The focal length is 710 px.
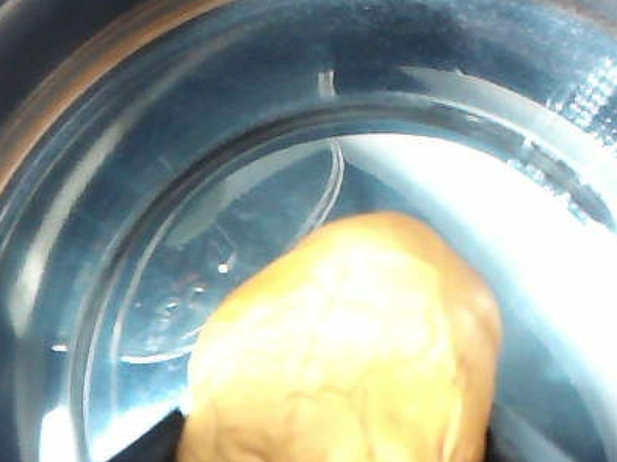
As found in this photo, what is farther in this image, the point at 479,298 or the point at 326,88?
the point at 326,88

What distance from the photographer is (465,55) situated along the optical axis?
15.0 cm

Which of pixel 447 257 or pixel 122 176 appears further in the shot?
pixel 122 176

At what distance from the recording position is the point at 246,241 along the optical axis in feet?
0.547

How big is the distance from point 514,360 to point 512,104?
0.056 m

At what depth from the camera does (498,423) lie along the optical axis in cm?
11.5

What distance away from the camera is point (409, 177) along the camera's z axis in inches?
6.45

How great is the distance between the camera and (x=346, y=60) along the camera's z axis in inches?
6.20

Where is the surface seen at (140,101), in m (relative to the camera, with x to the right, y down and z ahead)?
(-0.037, -0.028, 0.158)

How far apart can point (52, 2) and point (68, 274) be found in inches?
2.41

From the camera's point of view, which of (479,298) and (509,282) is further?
(509,282)

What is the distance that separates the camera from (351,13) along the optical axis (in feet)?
0.490

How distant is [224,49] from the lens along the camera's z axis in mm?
155

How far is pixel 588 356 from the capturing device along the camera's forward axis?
0.503ft

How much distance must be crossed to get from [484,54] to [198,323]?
8.7 cm

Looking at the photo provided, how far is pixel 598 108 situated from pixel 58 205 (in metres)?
0.118

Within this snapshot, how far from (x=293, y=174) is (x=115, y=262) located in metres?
0.047

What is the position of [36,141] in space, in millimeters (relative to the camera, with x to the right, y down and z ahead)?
(-58, -19, 154)

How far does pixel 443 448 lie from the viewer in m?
0.095

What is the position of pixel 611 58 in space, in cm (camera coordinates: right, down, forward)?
(5.8, -3.3, 13.6)

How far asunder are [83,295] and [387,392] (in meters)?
0.096
